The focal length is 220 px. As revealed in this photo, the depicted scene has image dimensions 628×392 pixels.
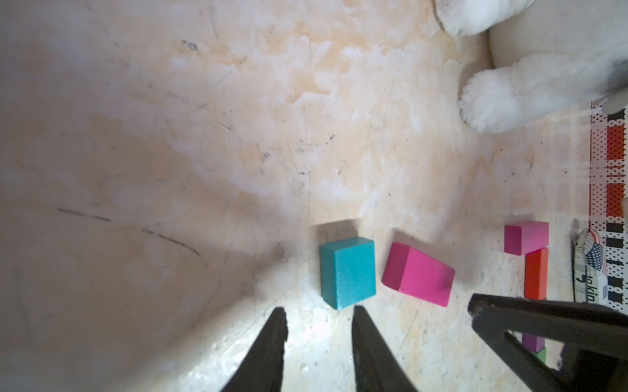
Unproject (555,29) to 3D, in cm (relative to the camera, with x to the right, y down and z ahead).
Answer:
(16.5, -10.7, 15.2)

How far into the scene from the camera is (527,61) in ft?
0.557

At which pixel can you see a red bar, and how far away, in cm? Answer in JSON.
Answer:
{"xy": [536, 273], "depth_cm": 27.0}

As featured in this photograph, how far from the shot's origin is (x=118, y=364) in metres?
0.082

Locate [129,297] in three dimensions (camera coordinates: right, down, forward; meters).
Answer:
(-0.071, 0.037, 0.083)

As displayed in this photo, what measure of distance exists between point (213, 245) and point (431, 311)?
0.176 metres

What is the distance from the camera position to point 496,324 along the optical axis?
5.20 inches

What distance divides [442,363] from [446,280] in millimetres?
81

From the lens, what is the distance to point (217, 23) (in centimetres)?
9.7

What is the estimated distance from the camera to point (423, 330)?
0.175m

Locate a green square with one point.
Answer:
[540,354]

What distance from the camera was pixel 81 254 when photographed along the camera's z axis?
7.6cm

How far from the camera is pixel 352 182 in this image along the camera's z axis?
136mm

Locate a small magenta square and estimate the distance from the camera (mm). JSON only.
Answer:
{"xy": [527, 242], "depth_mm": 244}

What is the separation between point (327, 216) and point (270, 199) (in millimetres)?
35

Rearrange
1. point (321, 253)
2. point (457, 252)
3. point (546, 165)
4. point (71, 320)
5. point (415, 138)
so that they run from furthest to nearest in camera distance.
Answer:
point (546, 165) > point (457, 252) > point (415, 138) > point (321, 253) > point (71, 320)

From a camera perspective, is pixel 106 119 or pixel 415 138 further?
pixel 415 138

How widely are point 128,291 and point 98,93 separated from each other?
6.8 centimetres

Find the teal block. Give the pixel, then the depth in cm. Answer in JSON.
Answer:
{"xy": [348, 270], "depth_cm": 11.8}

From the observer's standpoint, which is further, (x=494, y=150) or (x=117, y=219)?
(x=494, y=150)

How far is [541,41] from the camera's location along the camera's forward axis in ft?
0.532
